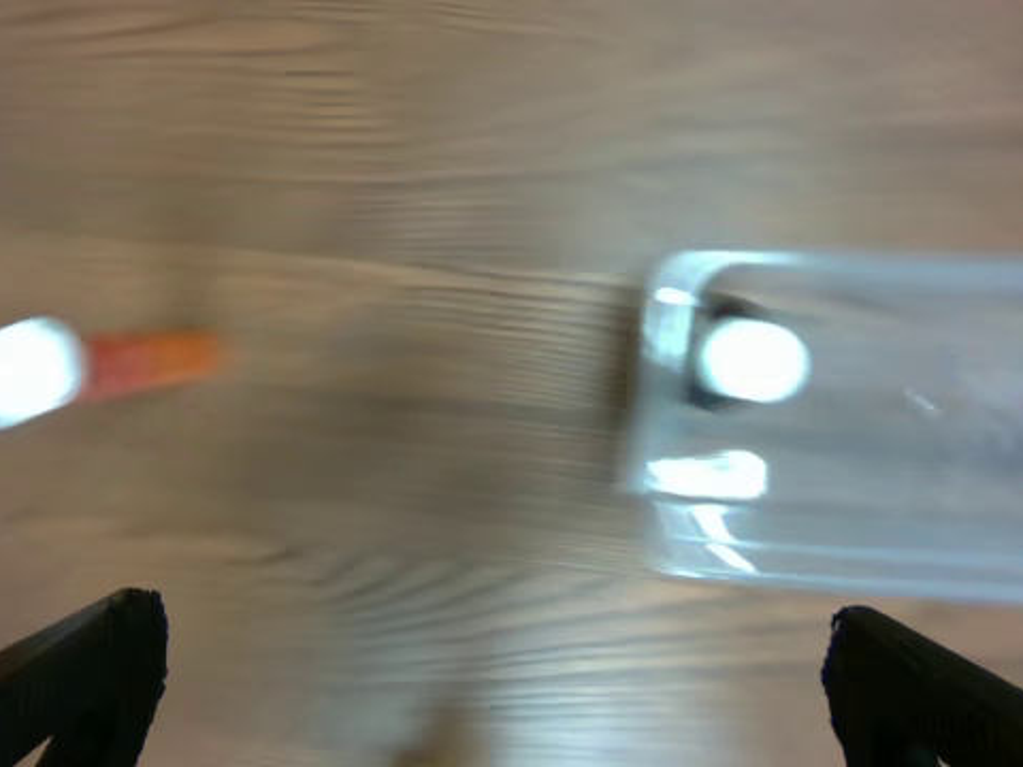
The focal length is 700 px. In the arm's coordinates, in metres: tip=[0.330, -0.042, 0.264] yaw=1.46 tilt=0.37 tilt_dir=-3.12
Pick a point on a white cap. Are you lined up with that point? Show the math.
White cap: at (13, 369)
Going straight down, the gripper lands at: (518, 401)
Error right in the picture: about -0.179 m
Error up in the picture: about 0.024 m
Picture right, in the arm's axes = (cos(yaw), sin(yaw)) = (cos(1.46), sin(1.46)) = (0.111, 0.994)
Picture up, in the arm's axes = (-sin(yaw), cos(yaw)) = (-0.994, 0.111)
Move = error right * picture right + error up * picture up = -0.179 * (0.111, 0.994) + 0.024 * (-0.994, 0.111) = (-0.044, -0.175) m
New position = tip + move = (0.330, -0.042) + (-0.044, -0.175) = (0.286, -0.217) m
Length of the move = sqrt((-0.044)^2 + (-0.175)^2) = 0.180 m
Lined up (within 0.02 m)? 0.180 >= 0.02, so no
